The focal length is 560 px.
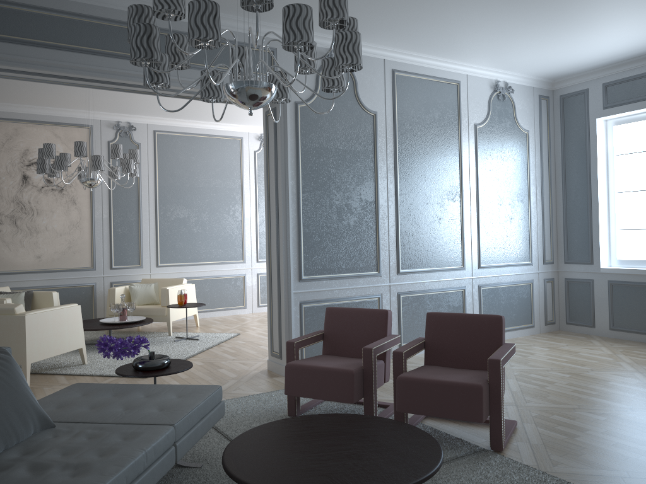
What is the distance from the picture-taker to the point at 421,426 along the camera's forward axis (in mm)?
3142

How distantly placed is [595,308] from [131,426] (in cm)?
510

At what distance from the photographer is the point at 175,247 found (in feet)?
25.0

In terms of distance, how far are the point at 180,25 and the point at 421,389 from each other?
9.74ft

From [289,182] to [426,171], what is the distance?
147 centimetres

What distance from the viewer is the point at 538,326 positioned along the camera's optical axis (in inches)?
236

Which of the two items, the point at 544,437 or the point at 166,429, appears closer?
the point at 166,429

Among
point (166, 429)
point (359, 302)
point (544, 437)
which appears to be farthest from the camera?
point (359, 302)

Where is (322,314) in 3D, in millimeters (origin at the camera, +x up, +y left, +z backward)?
(-670, 3, -4572)

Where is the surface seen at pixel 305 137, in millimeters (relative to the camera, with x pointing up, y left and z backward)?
(770, 145, -4519)

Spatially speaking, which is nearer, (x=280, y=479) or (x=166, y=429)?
(x=280, y=479)

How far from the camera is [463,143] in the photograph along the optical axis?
546cm

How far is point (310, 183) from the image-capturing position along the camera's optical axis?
453 centimetres

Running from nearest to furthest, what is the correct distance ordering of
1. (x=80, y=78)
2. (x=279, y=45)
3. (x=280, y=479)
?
(x=280, y=479), (x=80, y=78), (x=279, y=45)

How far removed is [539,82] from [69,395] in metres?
5.48

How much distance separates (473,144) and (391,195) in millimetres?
1173

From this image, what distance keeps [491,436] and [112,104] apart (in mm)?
5751

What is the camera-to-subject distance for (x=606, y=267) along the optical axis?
579 centimetres

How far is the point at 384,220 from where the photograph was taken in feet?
16.2

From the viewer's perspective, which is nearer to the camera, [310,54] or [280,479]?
[280,479]

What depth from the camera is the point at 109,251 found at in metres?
7.17

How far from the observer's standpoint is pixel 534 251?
5988 millimetres

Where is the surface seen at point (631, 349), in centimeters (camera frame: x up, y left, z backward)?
(-107, -281, -511)
